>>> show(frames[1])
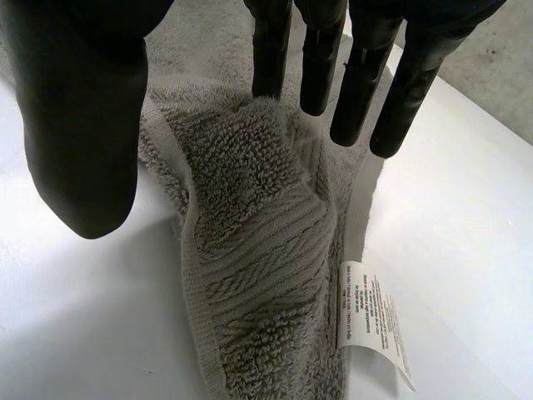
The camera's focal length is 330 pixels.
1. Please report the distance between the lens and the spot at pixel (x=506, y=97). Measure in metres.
roughly 0.566 m
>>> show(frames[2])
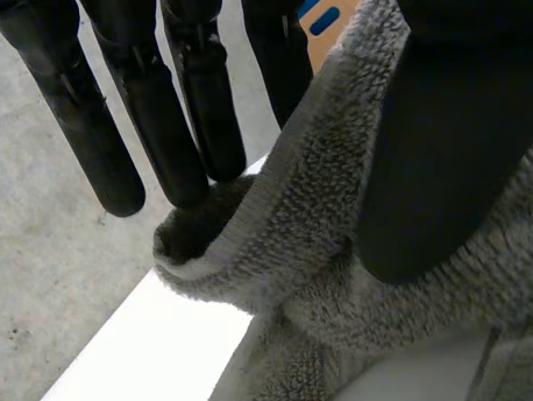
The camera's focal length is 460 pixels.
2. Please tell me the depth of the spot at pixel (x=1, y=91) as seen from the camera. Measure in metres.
roughly 0.673 m
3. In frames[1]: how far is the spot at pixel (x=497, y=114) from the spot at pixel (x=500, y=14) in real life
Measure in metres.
roughly 0.163 m
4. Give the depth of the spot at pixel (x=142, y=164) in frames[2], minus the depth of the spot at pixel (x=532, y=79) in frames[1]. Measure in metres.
0.259 m
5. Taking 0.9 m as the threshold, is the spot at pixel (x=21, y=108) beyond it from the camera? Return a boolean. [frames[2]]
false
